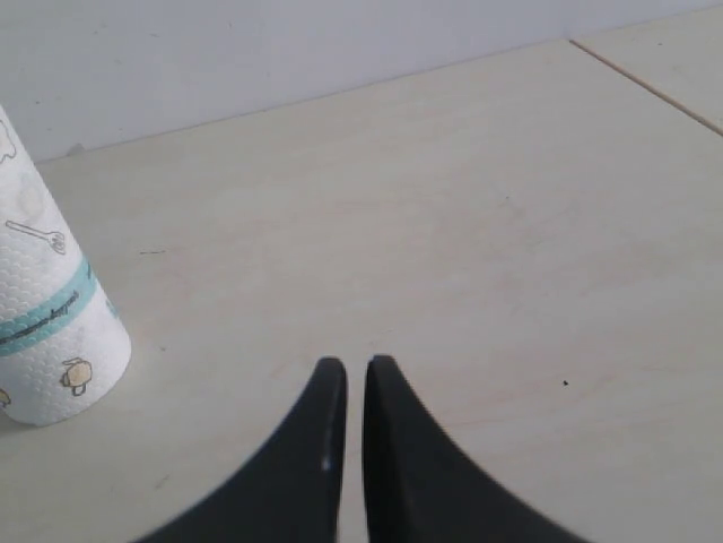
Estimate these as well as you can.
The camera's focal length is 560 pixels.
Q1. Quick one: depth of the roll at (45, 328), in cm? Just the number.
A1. 31.2

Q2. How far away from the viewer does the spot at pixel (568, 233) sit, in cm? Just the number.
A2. 39.9

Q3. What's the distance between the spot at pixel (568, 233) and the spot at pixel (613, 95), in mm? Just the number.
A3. 227

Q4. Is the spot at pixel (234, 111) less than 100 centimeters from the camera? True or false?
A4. true

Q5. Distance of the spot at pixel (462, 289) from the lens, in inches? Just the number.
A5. 14.7

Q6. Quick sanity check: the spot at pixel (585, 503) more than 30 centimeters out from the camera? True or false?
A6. false

